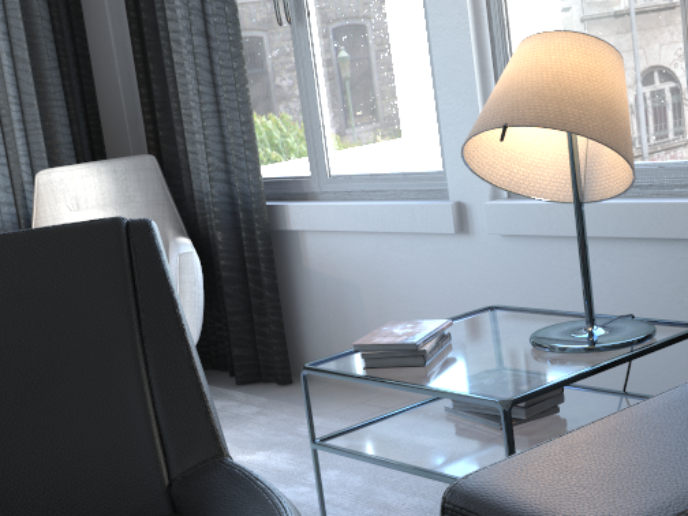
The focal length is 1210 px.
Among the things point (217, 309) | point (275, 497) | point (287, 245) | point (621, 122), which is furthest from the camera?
point (217, 309)

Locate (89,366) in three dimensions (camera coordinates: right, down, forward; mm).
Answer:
(-427, 182, 1998)

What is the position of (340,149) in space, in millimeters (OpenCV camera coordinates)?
(-13, -341, 3833)

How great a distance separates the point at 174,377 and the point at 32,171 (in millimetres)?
2476

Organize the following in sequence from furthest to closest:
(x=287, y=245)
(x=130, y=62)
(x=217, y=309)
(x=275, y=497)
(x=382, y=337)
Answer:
(x=130, y=62)
(x=217, y=309)
(x=287, y=245)
(x=382, y=337)
(x=275, y=497)

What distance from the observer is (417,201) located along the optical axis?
3.52 metres

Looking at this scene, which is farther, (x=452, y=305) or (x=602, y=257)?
(x=452, y=305)

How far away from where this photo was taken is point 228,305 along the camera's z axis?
4.09 metres

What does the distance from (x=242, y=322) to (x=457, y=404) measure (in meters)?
1.59

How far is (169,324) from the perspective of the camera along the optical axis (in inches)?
79.2

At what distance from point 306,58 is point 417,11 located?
0.50 m

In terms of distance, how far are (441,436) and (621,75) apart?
31.5 inches

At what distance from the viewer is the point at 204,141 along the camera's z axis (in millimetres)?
4059

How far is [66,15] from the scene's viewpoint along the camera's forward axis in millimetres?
4349

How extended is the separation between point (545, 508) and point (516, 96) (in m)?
0.90

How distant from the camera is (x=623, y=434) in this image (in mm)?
1805

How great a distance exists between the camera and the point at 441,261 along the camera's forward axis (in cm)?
349

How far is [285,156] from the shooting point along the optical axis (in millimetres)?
4059

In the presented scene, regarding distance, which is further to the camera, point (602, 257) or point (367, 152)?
point (367, 152)

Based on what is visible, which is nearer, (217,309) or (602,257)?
(602,257)

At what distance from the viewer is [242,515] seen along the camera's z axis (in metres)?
1.69

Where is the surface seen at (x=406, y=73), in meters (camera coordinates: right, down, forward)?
(0.18, -0.53, 3.54)

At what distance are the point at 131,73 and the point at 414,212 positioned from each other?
1611mm
